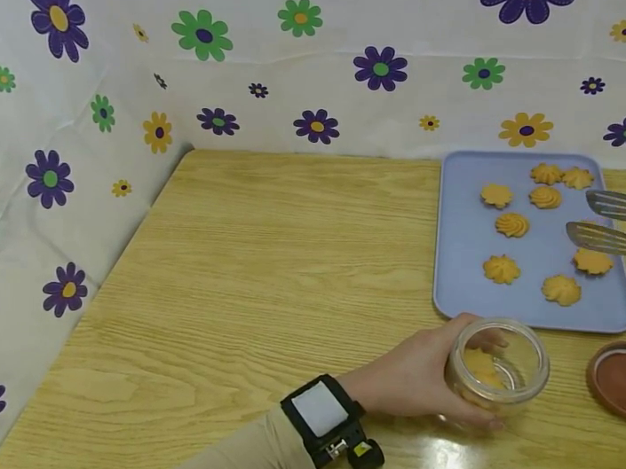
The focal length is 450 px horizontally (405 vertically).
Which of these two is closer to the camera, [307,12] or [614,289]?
[614,289]

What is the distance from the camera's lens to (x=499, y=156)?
2.099 feet

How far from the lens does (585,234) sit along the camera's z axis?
37.9 cm

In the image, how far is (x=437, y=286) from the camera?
528mm

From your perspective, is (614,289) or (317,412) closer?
(317,412)

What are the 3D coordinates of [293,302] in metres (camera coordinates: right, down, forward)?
(-0.022, 0.092, 0.557)

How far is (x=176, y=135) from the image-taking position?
2.524ft

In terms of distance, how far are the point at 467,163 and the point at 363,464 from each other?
0.452 meters

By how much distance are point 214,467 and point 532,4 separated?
57.5cm

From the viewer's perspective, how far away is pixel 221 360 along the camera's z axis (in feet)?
1.719

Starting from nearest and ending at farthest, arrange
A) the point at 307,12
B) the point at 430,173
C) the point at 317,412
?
1. the point at 317,412
2. the point at 307,12
3. the point at 430,173

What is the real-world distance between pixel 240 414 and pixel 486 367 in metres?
0.257

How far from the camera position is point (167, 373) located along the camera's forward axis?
527mm

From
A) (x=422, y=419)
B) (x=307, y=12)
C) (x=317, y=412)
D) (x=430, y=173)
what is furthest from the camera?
(x=430, y=173)

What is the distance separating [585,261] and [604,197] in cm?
14.8

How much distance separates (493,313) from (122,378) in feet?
1.383

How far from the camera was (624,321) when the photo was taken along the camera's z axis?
1.499 feet

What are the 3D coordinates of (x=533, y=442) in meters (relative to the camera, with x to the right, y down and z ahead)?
(0.211, 0.222, 0.413)

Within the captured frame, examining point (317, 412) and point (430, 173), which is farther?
point (430, 173)

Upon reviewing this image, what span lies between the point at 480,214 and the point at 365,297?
200 millimetres

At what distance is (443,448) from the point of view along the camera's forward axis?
424mm

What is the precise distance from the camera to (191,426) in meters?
0.485

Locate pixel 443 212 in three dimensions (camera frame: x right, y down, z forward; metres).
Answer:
(0.176, -0.034, 0.594)
